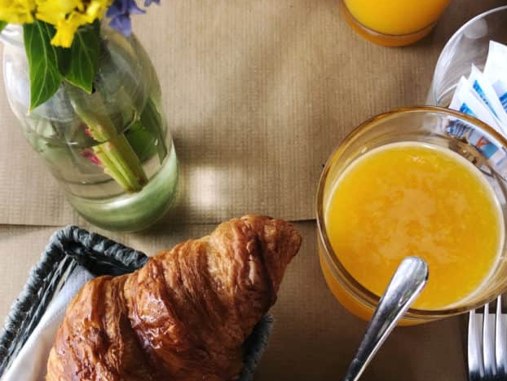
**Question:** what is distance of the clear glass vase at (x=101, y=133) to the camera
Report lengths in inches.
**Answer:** Roughly 13.4 inches.

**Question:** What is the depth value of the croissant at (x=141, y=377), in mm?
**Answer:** Roughly 337 millimetres.

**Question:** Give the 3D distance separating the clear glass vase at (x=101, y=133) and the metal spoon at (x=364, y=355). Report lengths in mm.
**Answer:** Roughly 128 millimetres.

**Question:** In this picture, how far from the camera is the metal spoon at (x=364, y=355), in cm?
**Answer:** Roughly 34.9 centimetres.

